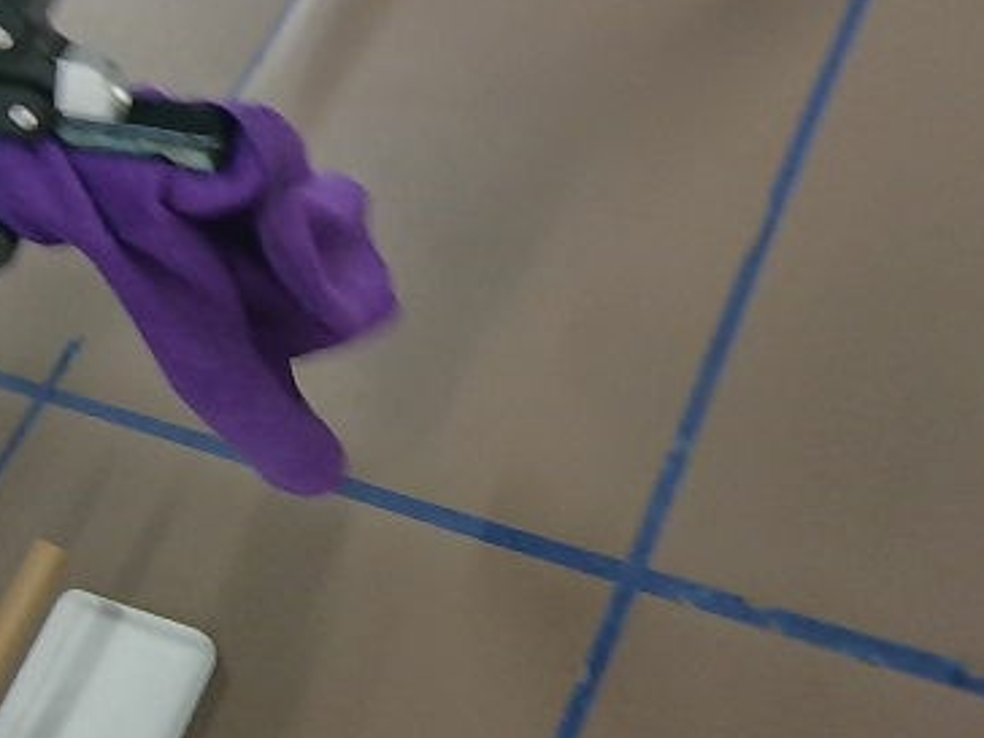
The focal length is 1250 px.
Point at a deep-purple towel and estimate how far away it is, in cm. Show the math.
Location: (247, 266)
Opposite edges: (140, 328), (307, 158)
Apparent size = sqrt((307 - 140)^2 + (328 - 158)^2) = 238 px
Actual size: about 5.9 cm
Distance from the camera = focal length * actual size / apparent size = 1250 * 5.9 / 238 = 31.0 cm
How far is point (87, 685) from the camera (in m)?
0.612
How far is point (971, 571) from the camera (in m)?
0.449
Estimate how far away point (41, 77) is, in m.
0.275
